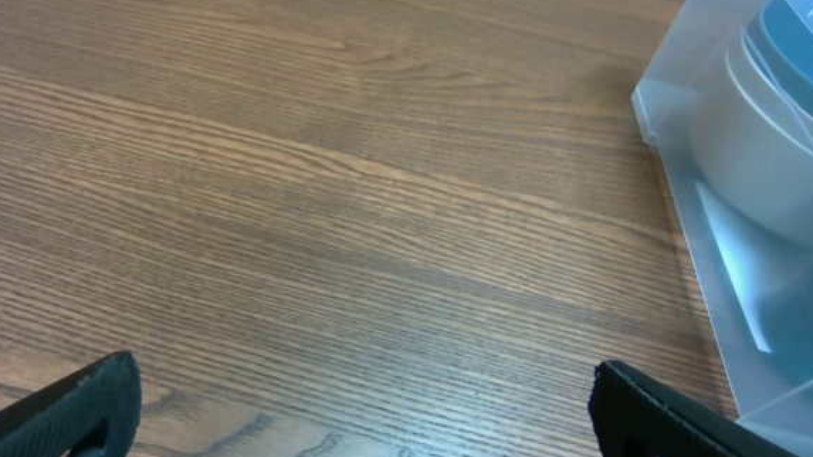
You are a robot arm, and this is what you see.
<question>How far are the fingers' ends from the container at [728, 90]? Reply in plain English.</question>
<answer>From the end effector fingertips to the container at [728, 90] it is 286 millimeters.</answer>
<question>Approach-axis distance from fingertips to the blue bowl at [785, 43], please. Reply in plain English.</question>
<answer>In the gripper's forward direction, the gap from the tips to the blue bowl measures 177 millimeters.</answer>
<question>Which horizontal and vertical shift centers the end effector on the blue bowl? Reply in plain English.</question>
<answer>The in-plane displacement between the gripper axis and the blue bowl amounts to 212 millimeters to the right and 47 millimeters up.</answer>
